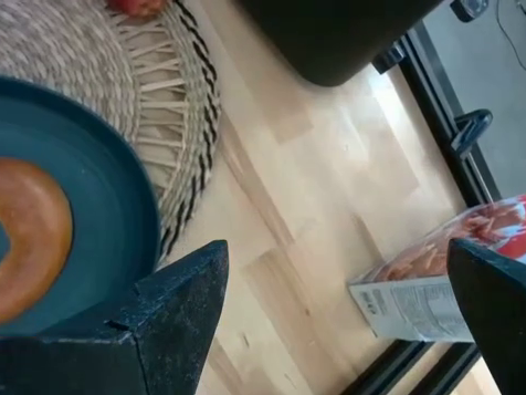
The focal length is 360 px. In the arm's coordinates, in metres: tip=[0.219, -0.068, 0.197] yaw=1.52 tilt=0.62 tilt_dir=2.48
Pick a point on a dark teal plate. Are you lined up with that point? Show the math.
Dark teal plate: at (23, 123)
Going straight down, the gripper lands at: (229, 250)
Offset right in the picture ~ -0.143 m
Offset up in the picture ~ 0.083 m
Picture right, in the arm's axes = (cos(yaw), sin(yaw)) = (cos(1.52), sin(1.52)) = (0.051, 0.999)
Picture up, in the arm's axes = (-sin(yaw), cos(yaw)) = (-0.999, 0.051)
Move = offset right * picture right + offset up * picture up = -0.143 * (0.051, 0.999) + 0.083 * (-0.999, 0.051) = (-0.090, -0.139) m
Target = tip + move = (0.219, -0.068) + (-0.090, -0.139) = (0.129, -0.207) m
Distance to move = sqrt((-0.090)**2 + (-0.139)**2) = 0.166 m
Lined up (within 0.02 m)? 0.166 >= 0.02, so no
